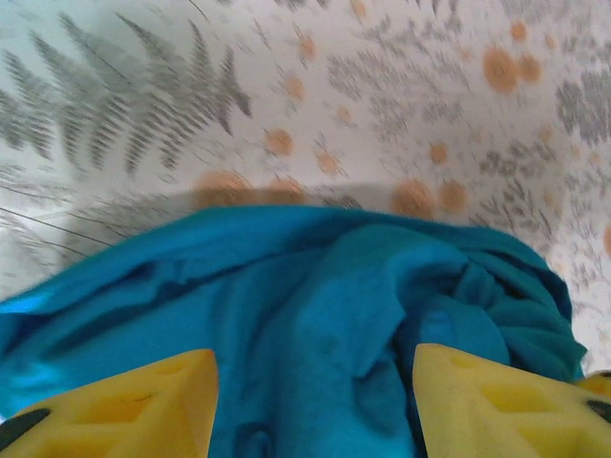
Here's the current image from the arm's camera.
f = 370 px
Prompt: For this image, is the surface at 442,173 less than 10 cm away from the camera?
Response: No

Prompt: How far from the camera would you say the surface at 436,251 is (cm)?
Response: I'd estimate 21.4 cm.

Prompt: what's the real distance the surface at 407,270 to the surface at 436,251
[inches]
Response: Close to 0.9 in.

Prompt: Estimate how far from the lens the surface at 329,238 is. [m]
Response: I'd estimate 0.251 m.

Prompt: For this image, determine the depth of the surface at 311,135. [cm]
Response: Looks like 26.7 cm.

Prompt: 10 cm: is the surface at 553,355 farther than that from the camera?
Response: Yes

